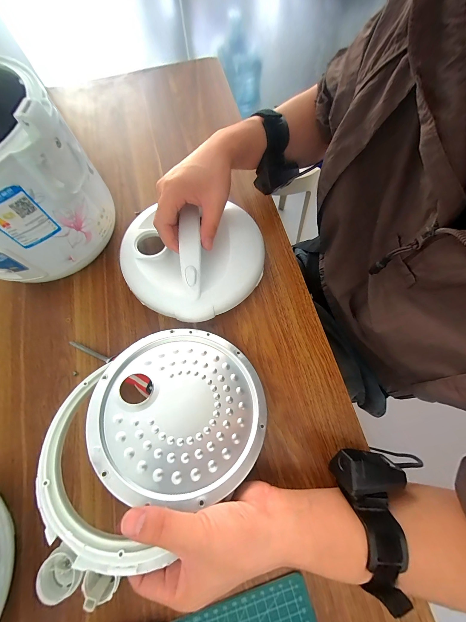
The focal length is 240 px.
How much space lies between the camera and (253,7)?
1.055m

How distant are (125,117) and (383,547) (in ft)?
2.460

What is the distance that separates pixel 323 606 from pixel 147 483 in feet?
0.744

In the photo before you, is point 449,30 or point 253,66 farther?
point 253,66

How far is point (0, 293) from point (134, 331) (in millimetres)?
227

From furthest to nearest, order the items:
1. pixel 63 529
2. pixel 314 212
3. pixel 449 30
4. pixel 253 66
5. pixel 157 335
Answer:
pixel 253 66 → pixel 314 212 → pixel 157 335 → pixel 63 529 → pixel 449 30

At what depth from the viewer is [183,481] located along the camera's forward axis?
0.222 meters

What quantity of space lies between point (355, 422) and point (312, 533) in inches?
5.52

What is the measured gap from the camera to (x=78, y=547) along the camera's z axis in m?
0.193

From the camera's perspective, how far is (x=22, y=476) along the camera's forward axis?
285 mm

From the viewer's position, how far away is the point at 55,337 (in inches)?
13.49

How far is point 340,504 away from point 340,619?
12.8cm

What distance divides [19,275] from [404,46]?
0.461m

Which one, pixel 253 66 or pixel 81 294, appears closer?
pixel 81 294

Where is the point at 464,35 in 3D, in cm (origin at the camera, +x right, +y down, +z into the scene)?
(13.7, -16.3, 14.1)

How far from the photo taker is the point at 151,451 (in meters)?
0.231

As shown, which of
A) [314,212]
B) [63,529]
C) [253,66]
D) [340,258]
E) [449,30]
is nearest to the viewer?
[449,30]

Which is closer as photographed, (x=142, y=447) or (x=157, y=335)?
(x=142, y=447)

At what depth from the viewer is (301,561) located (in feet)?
0.622

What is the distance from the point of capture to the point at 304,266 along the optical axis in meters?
0.473

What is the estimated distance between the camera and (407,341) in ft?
0.804

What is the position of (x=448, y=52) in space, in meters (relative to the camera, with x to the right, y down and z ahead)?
(0.132, -0.158, 0.146)

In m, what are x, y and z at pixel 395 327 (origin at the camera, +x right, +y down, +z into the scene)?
(0.177, 0.018, 0.258)
